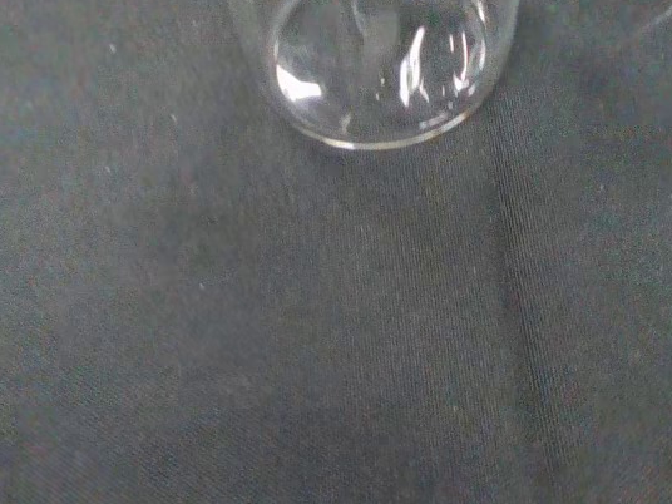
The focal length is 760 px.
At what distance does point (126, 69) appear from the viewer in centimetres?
22.7

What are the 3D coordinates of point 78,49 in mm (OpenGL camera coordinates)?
(-77, 61, -233)

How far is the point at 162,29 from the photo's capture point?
0.761 feet

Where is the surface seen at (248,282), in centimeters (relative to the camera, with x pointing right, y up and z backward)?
(-2.2, -0.8, -19.2)

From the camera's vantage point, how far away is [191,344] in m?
0.187

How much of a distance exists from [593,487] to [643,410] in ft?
0.067

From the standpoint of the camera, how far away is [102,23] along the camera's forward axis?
0.236 metres

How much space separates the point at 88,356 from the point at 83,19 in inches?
4.32

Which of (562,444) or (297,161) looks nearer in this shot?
(562,444)

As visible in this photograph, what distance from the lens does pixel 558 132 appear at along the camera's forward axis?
0.655 feet

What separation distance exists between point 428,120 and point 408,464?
3.54 inches

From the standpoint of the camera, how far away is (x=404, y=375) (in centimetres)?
17.7

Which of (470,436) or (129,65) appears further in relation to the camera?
(129,65)

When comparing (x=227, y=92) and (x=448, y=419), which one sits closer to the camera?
(x=448, y=419)

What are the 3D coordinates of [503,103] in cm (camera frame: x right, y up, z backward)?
(4.5, 4.0, -20.5)

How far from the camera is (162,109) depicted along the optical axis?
21.9 centimetres

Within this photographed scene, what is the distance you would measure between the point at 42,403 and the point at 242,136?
0.282ft

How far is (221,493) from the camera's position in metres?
0.171

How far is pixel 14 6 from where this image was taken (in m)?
0.243

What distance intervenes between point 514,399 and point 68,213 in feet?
0.412

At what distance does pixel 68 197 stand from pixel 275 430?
0.088m
